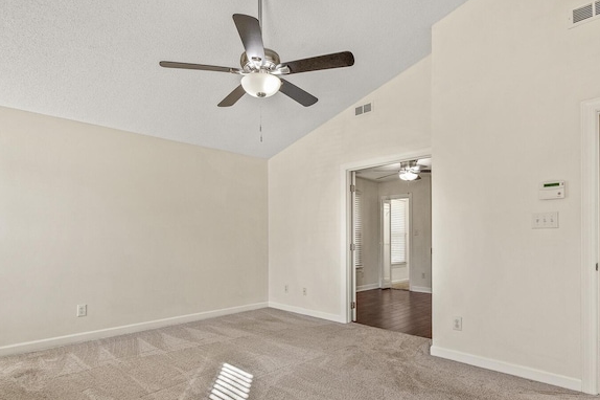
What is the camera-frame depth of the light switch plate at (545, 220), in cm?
276.2
